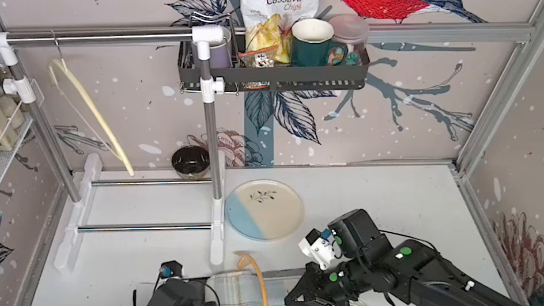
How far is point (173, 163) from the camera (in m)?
1.186
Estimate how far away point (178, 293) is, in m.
0.605
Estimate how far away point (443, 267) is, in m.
0.564
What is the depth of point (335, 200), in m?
1.179
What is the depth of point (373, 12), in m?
0.956
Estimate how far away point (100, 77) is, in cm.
106.2
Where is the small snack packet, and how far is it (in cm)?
(258, 57), 85.9 cm
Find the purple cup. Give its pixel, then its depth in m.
(221, 55), 0.833 m
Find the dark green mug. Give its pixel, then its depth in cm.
(314, 41), 81.3 cm
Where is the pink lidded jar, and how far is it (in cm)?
(351, 30), 85.8 cm
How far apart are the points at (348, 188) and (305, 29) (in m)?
0.492
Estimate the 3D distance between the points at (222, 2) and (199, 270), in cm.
62.0
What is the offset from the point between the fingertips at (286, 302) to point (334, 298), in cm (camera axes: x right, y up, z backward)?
7.2, 2.7, 8.0
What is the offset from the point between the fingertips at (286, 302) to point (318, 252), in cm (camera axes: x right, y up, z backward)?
5.8, 9.5, 0.9
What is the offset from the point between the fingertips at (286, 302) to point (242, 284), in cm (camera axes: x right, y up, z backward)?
-8.1, 0.5, -14.9
